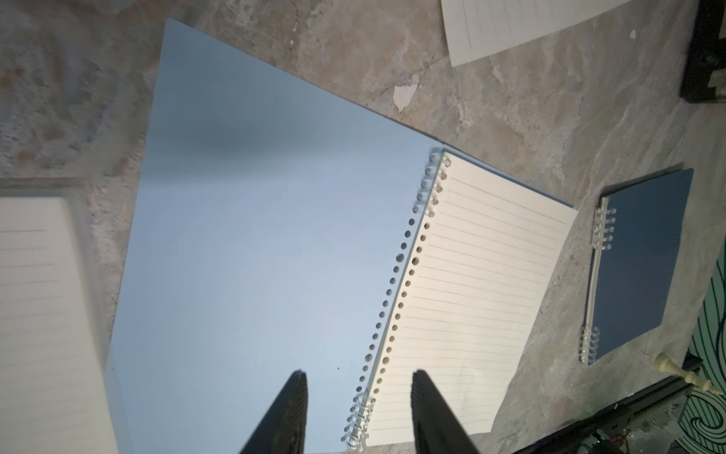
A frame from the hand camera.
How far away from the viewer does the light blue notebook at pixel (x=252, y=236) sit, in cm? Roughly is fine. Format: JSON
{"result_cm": 17}
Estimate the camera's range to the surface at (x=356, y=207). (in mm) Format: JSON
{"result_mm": 192}
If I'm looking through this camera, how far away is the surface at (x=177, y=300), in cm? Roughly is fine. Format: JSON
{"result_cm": 17}
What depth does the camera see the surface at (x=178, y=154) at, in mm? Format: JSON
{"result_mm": 150}
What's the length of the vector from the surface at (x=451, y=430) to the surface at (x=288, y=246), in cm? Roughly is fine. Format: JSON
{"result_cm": 14}
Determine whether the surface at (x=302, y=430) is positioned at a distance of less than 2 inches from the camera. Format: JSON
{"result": false}
